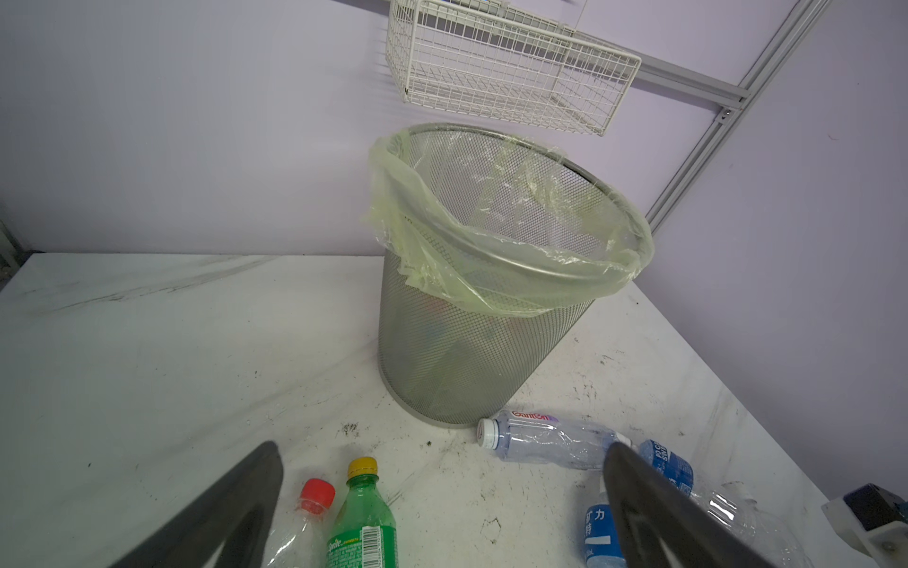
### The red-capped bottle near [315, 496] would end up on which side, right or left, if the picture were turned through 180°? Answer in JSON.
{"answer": "right"}

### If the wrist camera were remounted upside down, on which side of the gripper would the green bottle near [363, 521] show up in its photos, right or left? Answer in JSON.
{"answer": "right"}

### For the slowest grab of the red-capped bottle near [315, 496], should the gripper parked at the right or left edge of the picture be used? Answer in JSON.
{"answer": "right"}

